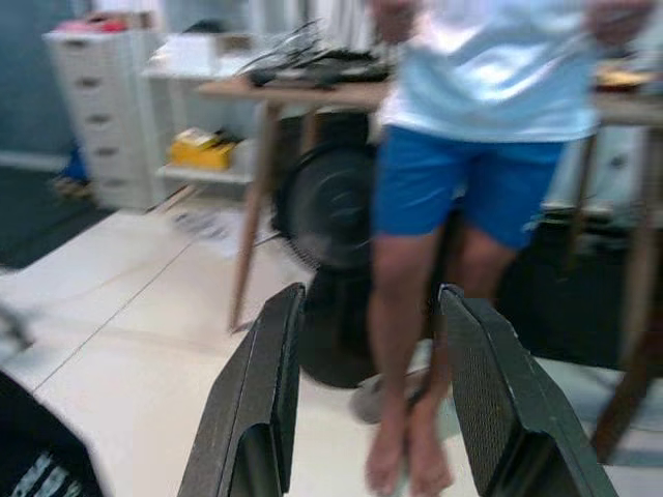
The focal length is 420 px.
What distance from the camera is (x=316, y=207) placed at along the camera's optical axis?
0.953m

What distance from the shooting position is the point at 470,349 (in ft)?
0.297

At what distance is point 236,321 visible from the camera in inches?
47.85

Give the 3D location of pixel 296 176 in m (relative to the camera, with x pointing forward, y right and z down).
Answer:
(0.951, -0.081, -0.151)

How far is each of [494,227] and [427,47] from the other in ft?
1.060

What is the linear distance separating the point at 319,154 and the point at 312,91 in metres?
0.135

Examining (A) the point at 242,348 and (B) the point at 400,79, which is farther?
(B) the point at 400,79

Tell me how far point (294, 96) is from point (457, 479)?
0.886 metres

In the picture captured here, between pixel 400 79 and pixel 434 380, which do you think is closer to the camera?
pixel 400 79

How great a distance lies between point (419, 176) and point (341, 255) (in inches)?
12.72

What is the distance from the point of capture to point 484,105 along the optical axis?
2.031ft

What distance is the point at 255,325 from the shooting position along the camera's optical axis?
9.4 centimetres

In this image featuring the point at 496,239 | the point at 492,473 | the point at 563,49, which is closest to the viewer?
the point at 492,473

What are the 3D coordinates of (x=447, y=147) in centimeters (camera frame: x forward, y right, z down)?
(66.7, 18.1, -15.2)

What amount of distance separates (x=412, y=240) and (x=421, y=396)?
0.395 metres

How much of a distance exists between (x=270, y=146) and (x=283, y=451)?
1.010 meters

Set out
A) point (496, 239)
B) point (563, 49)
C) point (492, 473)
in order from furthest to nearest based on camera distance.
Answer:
point (496, 239) → point (563, 49) → point (492, 473)

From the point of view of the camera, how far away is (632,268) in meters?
1.010

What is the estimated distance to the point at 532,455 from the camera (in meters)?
0.069

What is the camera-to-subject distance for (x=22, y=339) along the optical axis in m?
1.196

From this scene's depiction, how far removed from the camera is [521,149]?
0.663 m

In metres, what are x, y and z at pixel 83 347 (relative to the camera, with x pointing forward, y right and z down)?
(1.197, -0.713, 0.298)
